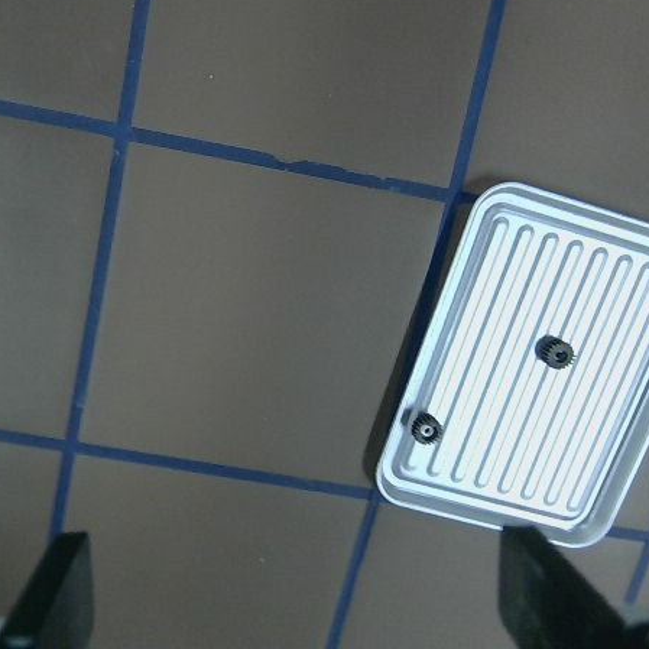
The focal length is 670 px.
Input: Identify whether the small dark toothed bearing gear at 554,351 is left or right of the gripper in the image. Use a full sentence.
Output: The lateral correction needed for the small dark toothed bearing gear at 554,351 is to the right.
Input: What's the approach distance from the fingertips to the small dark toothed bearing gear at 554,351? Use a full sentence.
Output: The along-axis distance from the fingertips to the small dark toothed bearing gear at 554,351 works out to 342 mm.
